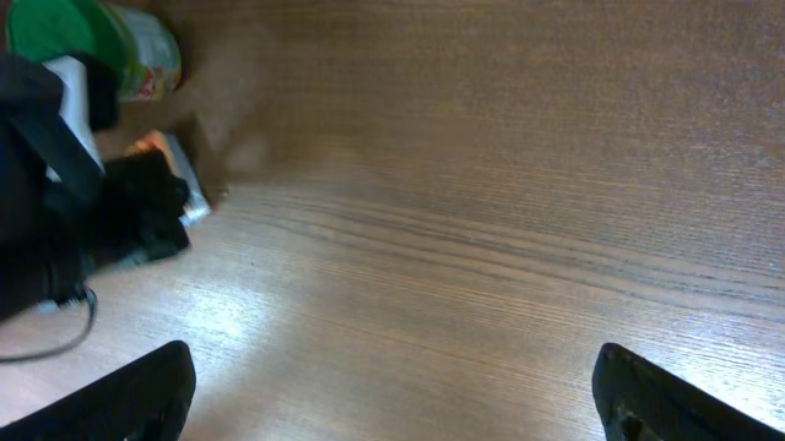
Measured at the fingertips, my distance to the green lid @ column 55, row 28 is 0.310m.
